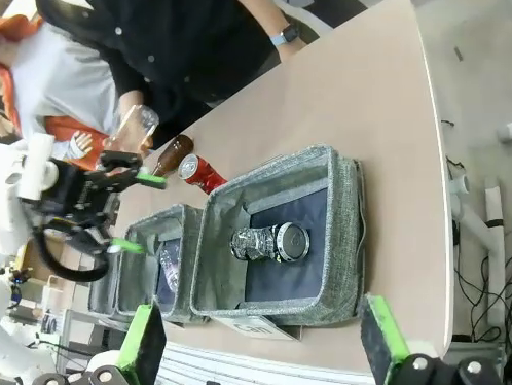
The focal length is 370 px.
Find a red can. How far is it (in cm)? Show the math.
Pixel: (197, 173)
Endpoints: (195, 185), (209, 163)
Size in the image = sqrt((209 - 195)**2 + (185 - 163)**2) = 26 px
Actual size ~ 4.8 cm
Distance = focal length * actual size / size in the image = 370 * 4.8 / 26 = 68.3 cm
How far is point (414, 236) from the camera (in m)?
0.41
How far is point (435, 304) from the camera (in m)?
0.36
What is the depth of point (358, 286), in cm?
44.1
